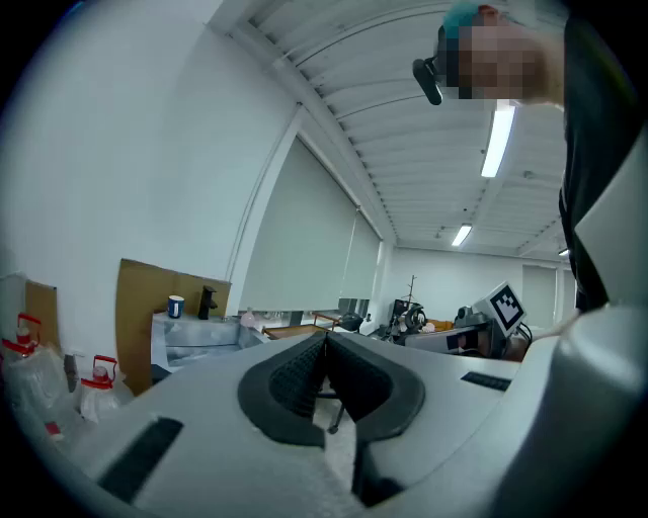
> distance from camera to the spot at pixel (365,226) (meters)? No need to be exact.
3.1 meters
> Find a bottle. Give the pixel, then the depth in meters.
(246,320), 0.8 meters
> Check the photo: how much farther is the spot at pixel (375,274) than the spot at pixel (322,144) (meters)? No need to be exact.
2.4 meters
